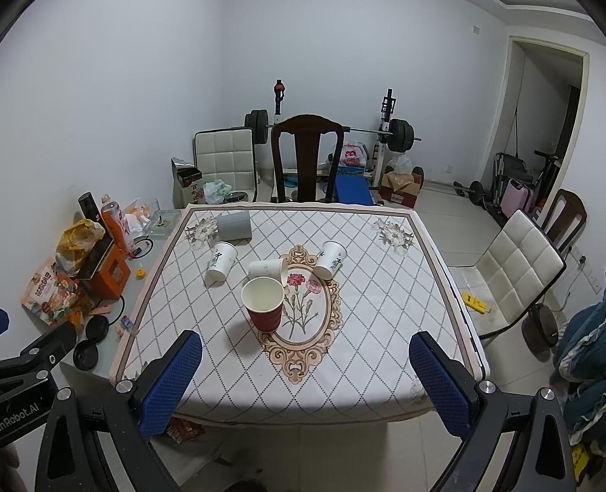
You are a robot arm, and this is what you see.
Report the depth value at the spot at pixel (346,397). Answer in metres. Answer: Its depth is about 0.434m.
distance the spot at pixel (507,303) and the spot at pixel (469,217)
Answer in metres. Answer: I get 1.797m.
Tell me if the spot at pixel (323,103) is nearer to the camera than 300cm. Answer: yes
